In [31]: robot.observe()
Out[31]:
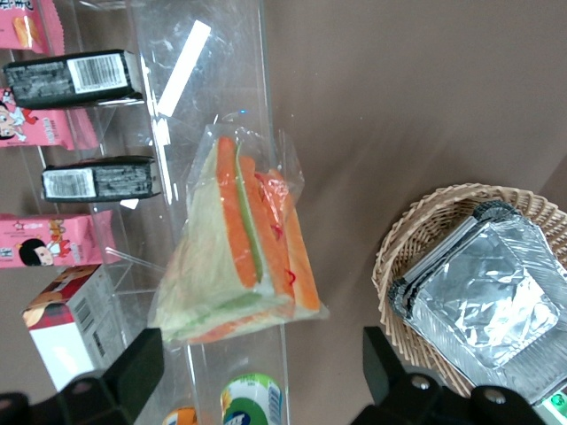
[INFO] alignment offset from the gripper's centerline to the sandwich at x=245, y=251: 0.009 m to the left; 0.037 m up
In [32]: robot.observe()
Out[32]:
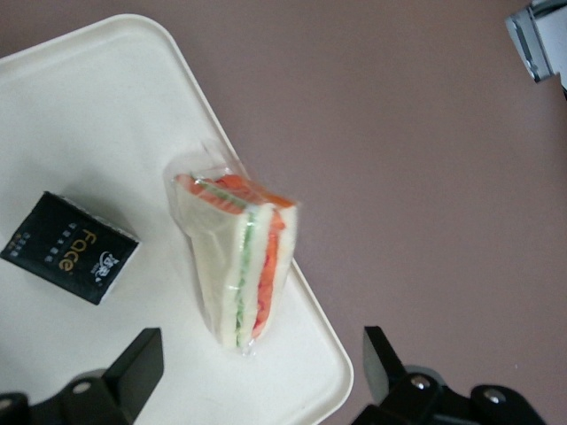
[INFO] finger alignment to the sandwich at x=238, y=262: 0.021 m to the left; 0.014 m up
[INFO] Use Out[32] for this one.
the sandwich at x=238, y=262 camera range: 0.215 m
